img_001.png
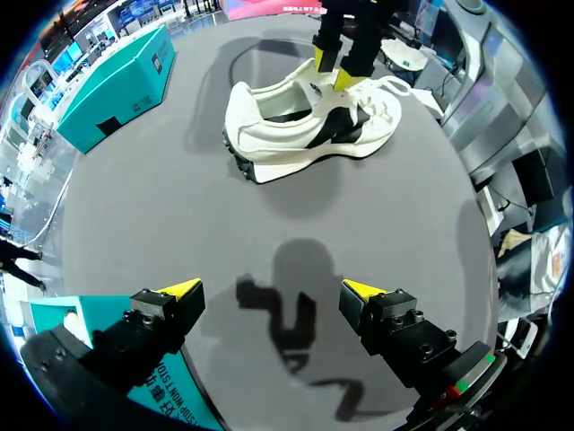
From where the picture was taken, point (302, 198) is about 24 cm away.
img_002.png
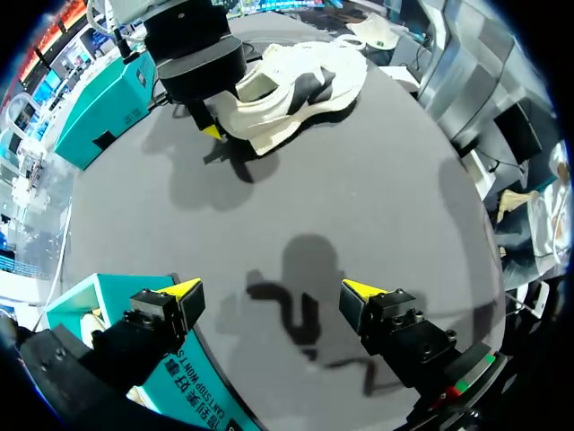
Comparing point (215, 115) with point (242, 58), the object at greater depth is point (215, 115).
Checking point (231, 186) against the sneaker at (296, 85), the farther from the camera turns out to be point (231, 186).
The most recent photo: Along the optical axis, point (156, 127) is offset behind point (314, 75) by 11 cm.
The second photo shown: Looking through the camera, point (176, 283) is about 24 cm away.
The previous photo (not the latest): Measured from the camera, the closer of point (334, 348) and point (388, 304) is point (388, 304).
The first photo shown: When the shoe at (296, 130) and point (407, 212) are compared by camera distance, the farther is point (407, 212).
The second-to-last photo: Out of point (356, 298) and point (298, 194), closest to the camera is point (356, 298).
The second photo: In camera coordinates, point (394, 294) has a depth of 7 cm.
